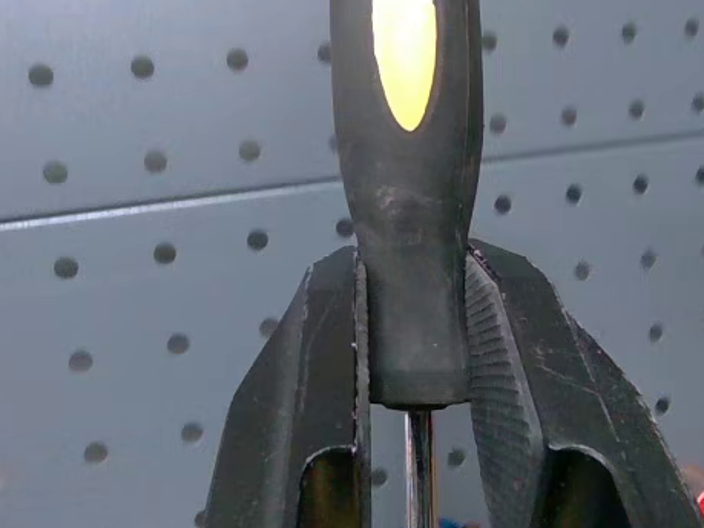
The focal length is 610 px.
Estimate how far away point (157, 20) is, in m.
0.167
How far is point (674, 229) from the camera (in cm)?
20.7
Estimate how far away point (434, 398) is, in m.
0.086
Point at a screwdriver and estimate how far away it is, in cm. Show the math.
Pixel: (405, 69)
Opposite edges: (350, 214), (471, 209)
Size in the image = √((471 - 350)² + (214 - 209)²) = 121 px
True size ≈ 1.9 cm
Depth = focal length × true size / size in the image = 610 × 1.9 / 121 = 9.6 cm
